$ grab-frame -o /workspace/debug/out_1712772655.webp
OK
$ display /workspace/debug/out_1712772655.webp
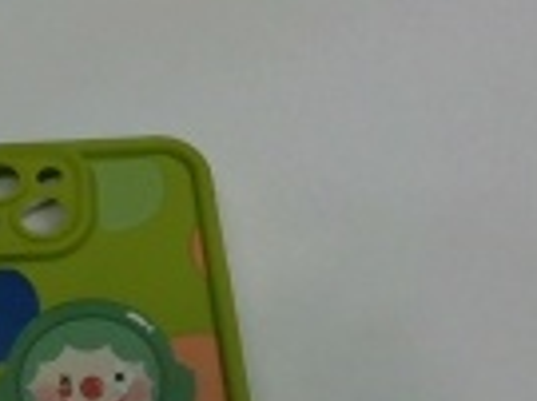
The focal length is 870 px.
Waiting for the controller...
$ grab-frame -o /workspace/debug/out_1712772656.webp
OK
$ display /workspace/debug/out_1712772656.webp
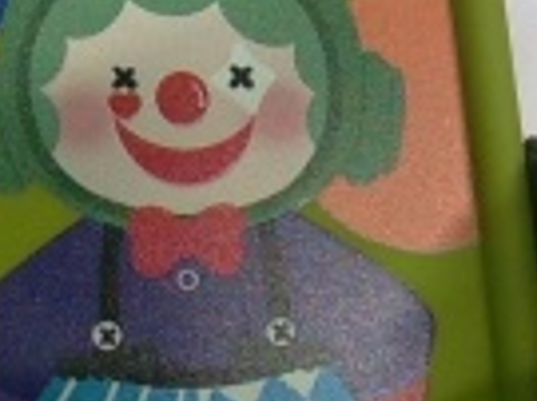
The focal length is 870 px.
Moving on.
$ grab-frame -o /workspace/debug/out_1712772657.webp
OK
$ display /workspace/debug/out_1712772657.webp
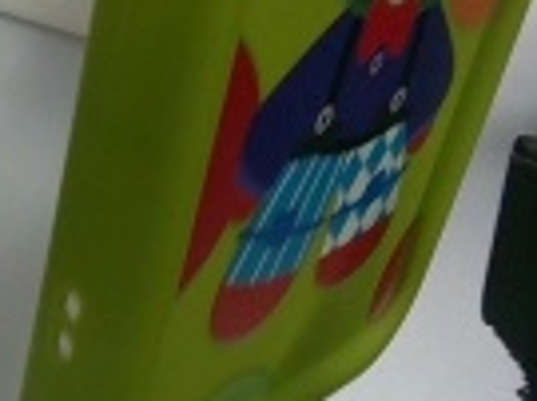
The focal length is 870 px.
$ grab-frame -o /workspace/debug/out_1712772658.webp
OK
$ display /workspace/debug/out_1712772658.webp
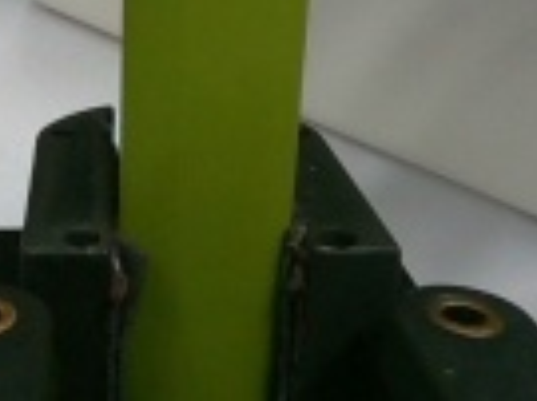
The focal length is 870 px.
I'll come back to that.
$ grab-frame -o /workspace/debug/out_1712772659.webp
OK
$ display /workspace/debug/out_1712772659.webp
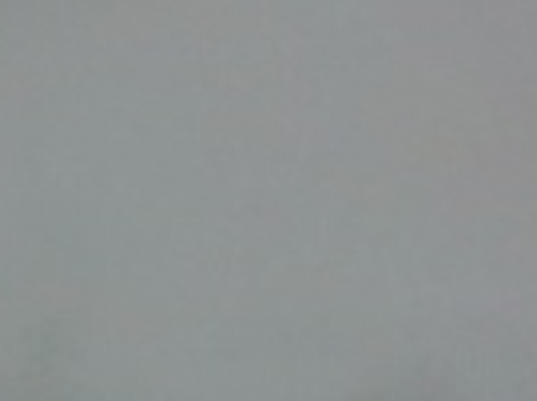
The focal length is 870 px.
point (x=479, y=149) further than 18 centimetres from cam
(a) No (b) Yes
b
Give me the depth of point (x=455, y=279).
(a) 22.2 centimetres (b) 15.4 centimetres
a
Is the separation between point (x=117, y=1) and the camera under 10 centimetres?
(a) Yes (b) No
b
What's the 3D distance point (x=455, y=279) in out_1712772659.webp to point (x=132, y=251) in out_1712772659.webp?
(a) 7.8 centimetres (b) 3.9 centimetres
a
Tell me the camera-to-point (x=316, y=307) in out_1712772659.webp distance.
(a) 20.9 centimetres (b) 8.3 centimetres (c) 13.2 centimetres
a
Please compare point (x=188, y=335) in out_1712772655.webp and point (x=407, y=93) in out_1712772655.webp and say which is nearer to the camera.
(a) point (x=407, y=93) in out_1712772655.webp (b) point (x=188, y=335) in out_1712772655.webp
b
